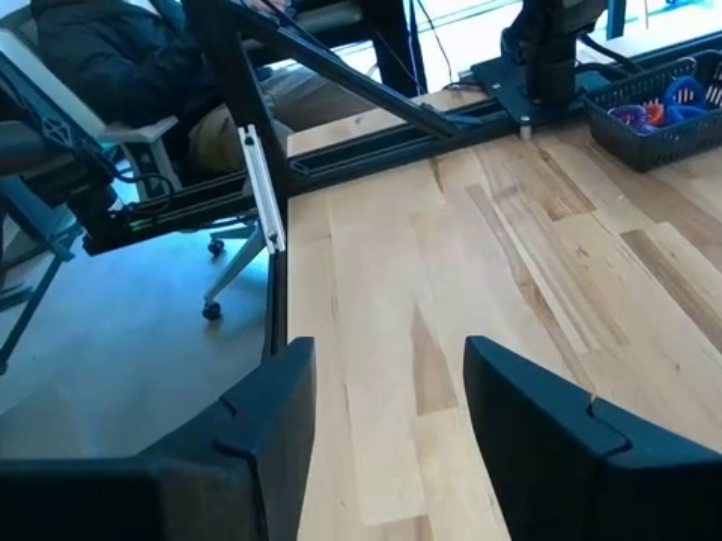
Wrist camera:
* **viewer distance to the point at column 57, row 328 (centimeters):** 199
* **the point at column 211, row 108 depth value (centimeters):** 118
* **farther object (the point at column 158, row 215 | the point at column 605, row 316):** point at column 158, row 215
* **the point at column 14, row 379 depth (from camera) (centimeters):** 181
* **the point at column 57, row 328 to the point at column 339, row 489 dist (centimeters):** 207
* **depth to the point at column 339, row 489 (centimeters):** 34
